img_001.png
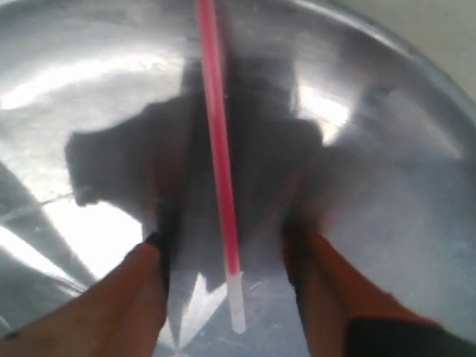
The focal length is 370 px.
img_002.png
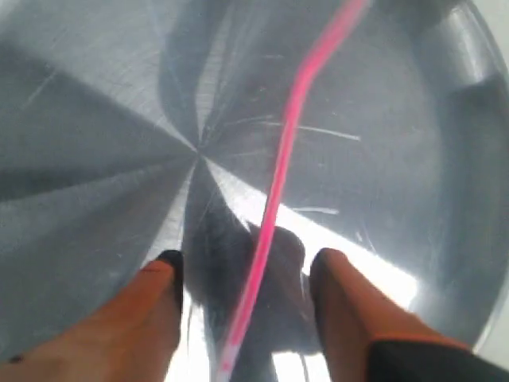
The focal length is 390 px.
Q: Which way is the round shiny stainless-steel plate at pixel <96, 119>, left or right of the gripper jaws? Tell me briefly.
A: Left, as far as I can tell.
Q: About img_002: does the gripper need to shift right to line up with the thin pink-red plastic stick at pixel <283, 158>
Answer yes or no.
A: yes
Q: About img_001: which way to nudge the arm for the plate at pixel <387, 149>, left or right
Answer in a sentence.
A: For the plate at pixel <387, 149>, it's right.
